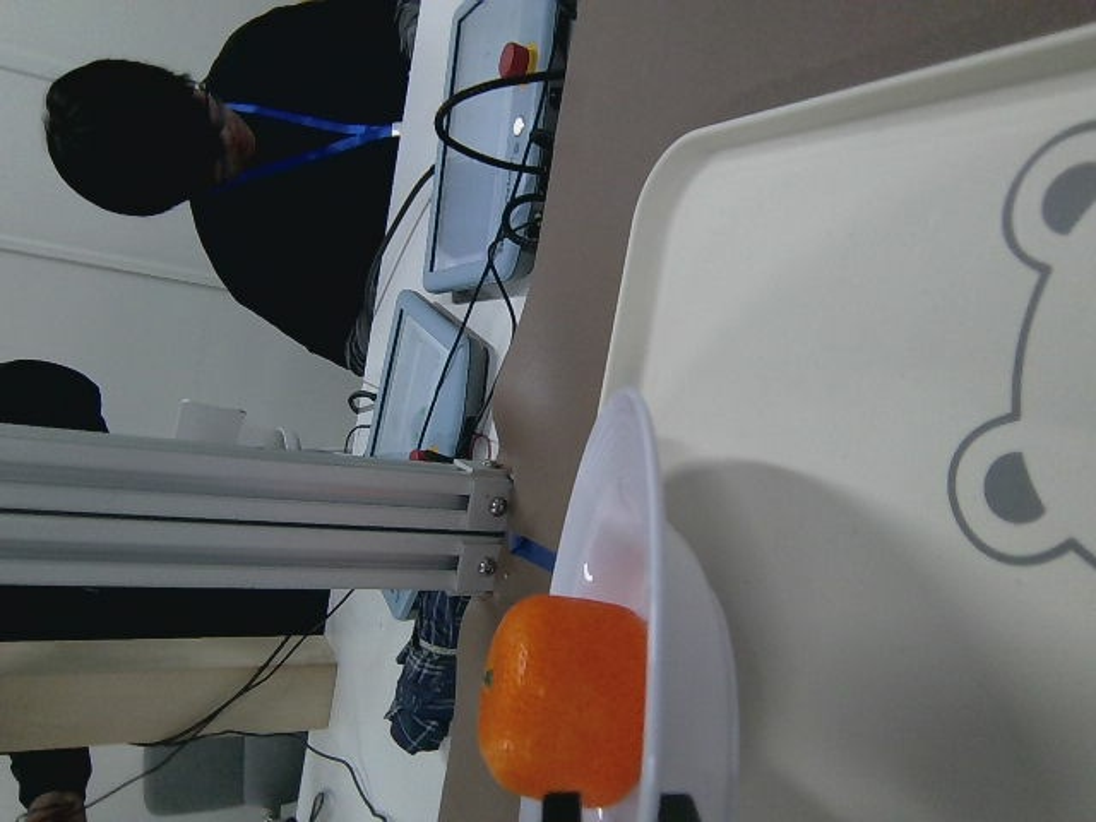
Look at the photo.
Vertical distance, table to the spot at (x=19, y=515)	0.216 metres
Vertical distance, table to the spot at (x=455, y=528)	0.027 metres
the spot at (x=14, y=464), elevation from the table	0.220 metres
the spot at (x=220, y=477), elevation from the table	0.143 metres
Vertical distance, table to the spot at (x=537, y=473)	0.000 metres
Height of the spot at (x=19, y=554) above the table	0.215 metres
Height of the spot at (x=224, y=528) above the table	0.138 metres
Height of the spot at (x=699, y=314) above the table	0.000 metres
